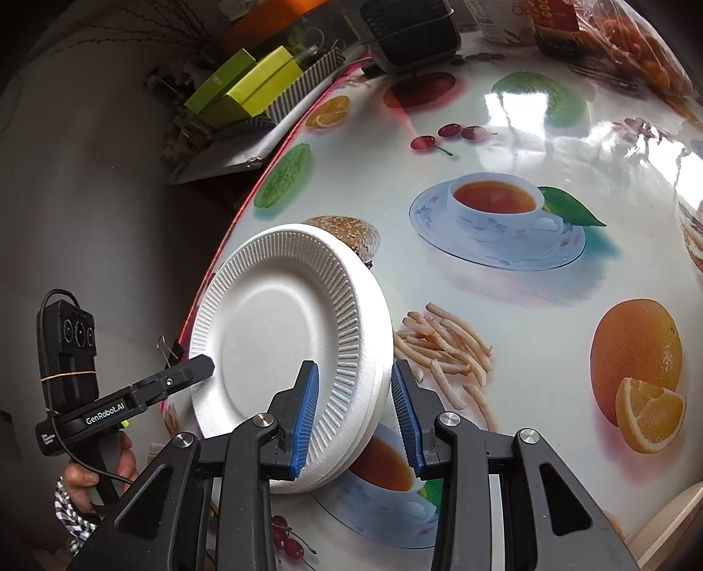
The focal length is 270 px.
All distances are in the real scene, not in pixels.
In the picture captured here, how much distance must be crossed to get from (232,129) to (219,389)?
0.523 meters

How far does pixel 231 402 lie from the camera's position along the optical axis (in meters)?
0.176

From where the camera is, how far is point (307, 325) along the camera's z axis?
155 mm

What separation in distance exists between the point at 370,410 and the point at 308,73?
520 millimetres

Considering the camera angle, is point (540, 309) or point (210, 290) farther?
point (210, 290)

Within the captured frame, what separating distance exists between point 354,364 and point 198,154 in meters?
0.902

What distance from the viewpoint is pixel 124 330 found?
807mm

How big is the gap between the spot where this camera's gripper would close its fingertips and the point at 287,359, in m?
0.048

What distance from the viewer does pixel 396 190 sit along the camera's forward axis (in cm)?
17.9

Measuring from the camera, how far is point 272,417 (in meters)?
0.078

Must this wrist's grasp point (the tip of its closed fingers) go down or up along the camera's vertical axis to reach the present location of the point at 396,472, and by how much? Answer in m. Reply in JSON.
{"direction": "down", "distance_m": 0.052}

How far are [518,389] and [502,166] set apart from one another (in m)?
0.136

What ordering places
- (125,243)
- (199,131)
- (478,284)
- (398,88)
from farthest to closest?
(125,243) > (199,131) > (398,88) > (478,284)

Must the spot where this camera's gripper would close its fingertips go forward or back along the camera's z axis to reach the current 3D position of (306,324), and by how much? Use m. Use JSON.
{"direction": "forward", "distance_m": 0.026}

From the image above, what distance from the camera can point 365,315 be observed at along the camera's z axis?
4.79 inches

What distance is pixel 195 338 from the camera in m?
0.201

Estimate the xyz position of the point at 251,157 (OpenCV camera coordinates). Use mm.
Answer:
(-159, -225, 368)

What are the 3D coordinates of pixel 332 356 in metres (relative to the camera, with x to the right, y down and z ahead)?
(-0.009, 0.030, 0.136)

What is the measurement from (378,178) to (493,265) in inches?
4.45

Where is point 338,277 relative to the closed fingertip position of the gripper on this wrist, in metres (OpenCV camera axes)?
(-0.007, -0.047, 0.009)

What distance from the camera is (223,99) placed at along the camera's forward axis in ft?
1.135

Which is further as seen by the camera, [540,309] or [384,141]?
[384,141]

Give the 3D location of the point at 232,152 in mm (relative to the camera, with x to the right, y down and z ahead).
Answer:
(-239, -294, 450)

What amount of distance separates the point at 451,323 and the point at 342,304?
0.184 ft

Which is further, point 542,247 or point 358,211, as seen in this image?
point 358,211

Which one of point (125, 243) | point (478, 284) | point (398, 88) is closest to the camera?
point (478, 284)

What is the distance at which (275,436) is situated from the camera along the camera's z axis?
7.3cm
